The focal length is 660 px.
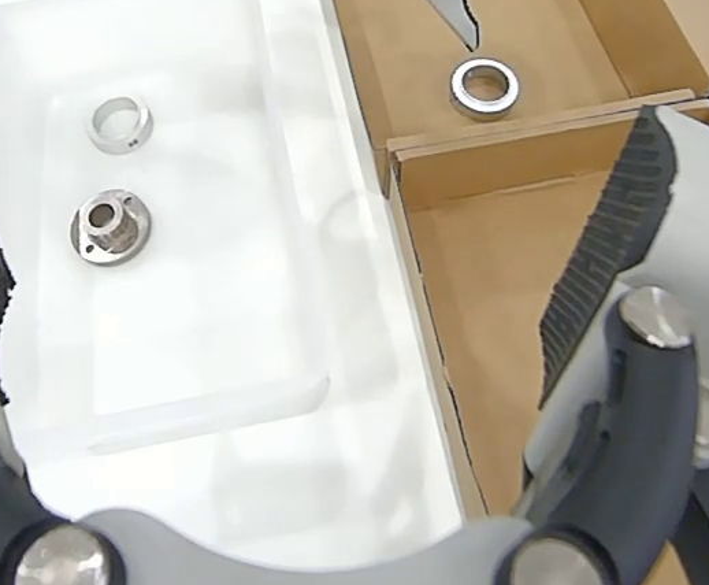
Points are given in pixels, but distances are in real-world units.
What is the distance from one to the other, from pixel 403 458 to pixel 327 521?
54 millimetres

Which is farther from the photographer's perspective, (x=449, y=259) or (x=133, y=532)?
(x=449, y=259)

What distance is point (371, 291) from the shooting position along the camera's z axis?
0.448 m

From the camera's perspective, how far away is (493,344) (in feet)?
1.421

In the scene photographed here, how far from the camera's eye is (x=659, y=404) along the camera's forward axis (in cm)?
7.5

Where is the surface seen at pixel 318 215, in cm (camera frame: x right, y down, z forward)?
(-3.1, -5.3, 46.5)

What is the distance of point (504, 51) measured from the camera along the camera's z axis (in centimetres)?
50.5

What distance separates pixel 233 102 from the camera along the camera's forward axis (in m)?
0.495

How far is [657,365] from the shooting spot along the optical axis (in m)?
0.077

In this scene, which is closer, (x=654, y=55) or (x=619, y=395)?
(x=619, y=395)

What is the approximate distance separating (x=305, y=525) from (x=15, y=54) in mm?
383

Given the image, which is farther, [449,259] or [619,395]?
[449,259]

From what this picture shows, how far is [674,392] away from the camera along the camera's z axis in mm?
76

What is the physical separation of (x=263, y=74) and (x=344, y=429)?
0.266 m

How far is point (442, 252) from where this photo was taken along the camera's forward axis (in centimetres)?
45.3

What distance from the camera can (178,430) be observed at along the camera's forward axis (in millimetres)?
423

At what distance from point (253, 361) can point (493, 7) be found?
34.0cm

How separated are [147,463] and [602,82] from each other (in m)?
0.414

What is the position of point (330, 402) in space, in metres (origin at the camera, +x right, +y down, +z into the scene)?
(-0.019, 0.065, 0.427)

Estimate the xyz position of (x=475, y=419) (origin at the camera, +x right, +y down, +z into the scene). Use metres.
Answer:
(0.067, 0.073, 0.418)

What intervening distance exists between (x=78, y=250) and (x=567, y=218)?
337 mm
